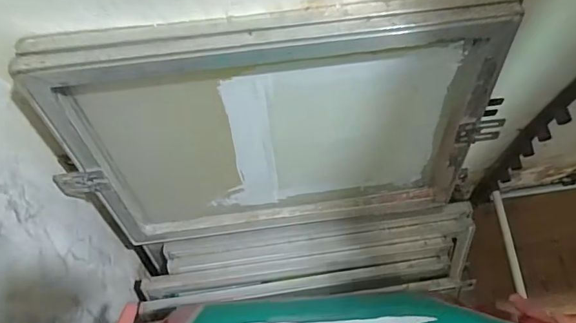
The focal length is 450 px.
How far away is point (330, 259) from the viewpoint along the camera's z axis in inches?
38.50

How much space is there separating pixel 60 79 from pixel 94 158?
0.167m

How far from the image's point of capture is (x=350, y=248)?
96.9cm

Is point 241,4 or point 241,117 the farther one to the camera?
point 241,117

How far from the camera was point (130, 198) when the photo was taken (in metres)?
0.845

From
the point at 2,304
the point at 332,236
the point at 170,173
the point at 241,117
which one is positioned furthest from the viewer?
the point at 332,236

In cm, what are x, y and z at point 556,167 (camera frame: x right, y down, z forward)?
(79.8, 1.9, 130.6)

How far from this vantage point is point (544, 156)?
1279 millimetres

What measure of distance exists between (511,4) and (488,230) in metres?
0.957

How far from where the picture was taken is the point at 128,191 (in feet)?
2.719

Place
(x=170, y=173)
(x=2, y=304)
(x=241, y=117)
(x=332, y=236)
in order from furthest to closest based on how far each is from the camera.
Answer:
1. (x=332, y=236)
2. (x=170, y=173)
3. (x=241, y=117)
4. (x=2, y=304)

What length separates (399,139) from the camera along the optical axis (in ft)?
2.678

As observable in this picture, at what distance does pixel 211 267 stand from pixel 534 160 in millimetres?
984

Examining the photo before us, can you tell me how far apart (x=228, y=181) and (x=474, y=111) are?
1.491 feet

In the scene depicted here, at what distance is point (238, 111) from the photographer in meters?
0.716

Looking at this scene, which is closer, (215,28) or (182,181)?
(215,28)

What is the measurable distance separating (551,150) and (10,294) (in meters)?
1.305

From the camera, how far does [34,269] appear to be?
0.670 metres

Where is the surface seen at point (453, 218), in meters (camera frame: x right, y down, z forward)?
(0.364, 0.126, 0.970)

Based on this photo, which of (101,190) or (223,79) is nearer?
(223,79)

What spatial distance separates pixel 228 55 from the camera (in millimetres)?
622

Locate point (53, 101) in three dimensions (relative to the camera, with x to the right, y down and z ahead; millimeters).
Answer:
(-323, -82, 635)

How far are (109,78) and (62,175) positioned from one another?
0.249 meters
